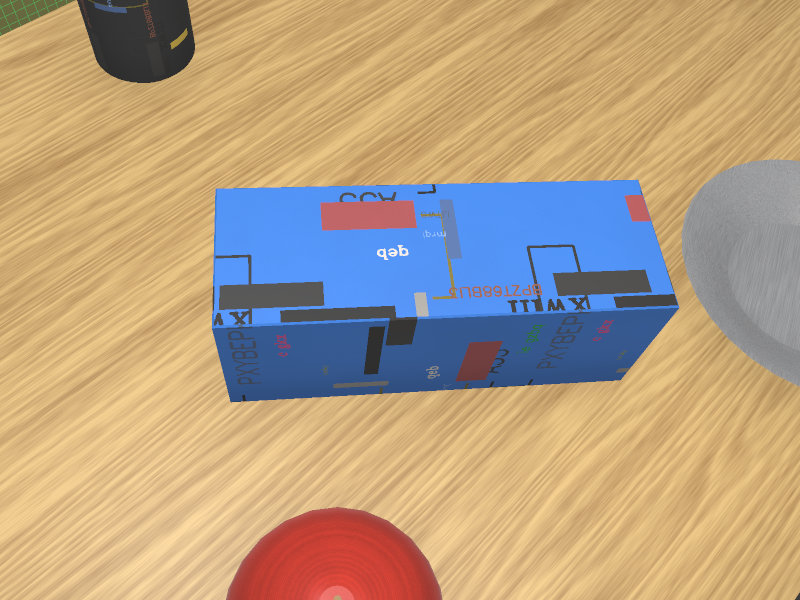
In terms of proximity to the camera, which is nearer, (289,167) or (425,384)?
(425,384)

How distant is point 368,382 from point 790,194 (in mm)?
283

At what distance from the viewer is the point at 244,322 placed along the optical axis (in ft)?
1.01

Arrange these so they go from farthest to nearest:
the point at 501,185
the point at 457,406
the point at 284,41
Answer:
the point at 284,41 → the point at 457,406 → the point at 501,185

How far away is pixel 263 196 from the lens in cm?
34.0

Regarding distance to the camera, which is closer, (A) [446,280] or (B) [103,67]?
(A) [446,280]

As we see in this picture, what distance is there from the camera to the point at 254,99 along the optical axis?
0.47m

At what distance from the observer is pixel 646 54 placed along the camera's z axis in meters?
0.53

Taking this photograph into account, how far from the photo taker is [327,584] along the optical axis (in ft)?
0.86

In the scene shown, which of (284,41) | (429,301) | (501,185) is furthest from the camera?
(284,41)

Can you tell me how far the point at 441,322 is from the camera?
1.054 ft

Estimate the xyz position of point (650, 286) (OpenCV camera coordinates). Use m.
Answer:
(0.109, -0.006, 0.335)

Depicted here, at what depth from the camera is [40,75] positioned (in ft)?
1.53

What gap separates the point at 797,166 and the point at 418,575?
34.3 centimetres

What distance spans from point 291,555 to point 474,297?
0.13m

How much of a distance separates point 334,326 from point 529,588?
147mm

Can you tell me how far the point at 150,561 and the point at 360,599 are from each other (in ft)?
0.39

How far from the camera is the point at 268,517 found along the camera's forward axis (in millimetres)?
346

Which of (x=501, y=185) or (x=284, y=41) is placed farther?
(x=284, y=41)

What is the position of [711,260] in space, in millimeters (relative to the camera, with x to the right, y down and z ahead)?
(174, -22, 429)

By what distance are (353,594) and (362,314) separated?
0.11 m

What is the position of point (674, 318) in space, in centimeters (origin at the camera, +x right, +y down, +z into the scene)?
(15.0, 1.0, 42.0)

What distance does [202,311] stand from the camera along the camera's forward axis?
396mm
